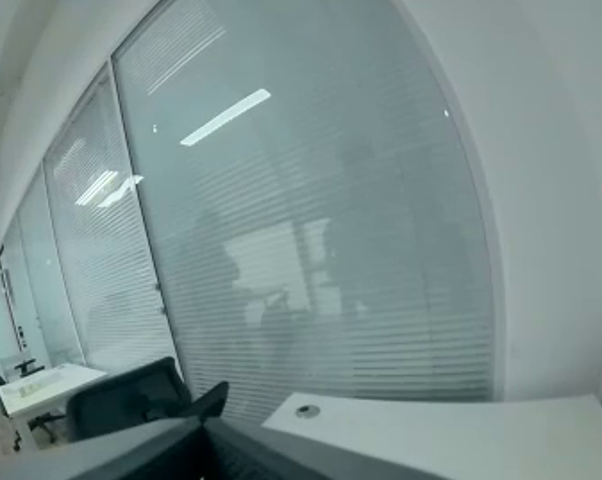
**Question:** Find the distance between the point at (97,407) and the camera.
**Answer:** About 0.416 metres.

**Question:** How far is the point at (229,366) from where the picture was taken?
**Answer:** About 0.869 metres.

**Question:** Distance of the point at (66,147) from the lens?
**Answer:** About 1.207 metres.

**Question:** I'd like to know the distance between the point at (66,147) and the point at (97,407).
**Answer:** About 1.577 metres.

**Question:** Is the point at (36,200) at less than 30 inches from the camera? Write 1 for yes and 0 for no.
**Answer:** 0

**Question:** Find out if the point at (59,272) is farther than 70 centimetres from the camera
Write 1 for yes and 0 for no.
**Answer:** 1

